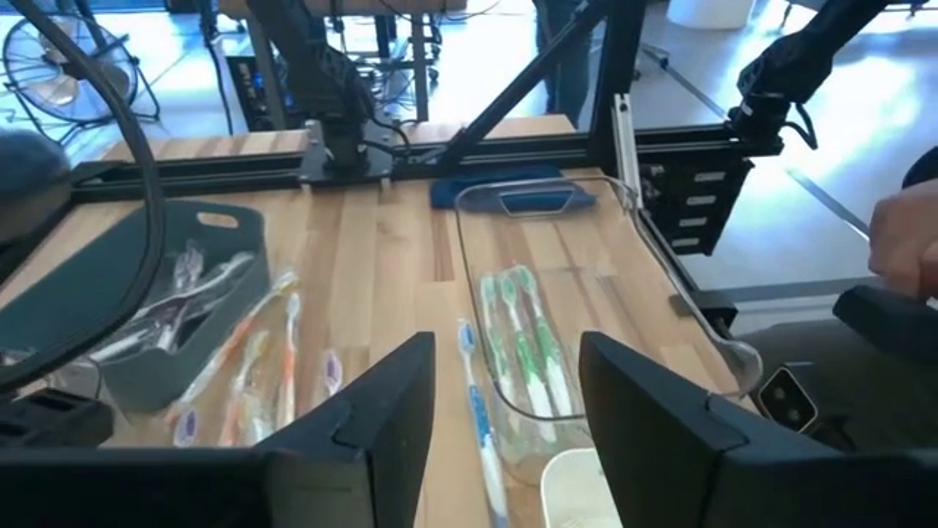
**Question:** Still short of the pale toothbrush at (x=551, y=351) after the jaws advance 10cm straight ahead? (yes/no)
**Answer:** yes

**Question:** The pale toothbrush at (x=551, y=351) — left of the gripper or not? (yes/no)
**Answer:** no

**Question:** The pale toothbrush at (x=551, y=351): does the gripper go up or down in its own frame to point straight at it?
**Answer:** down

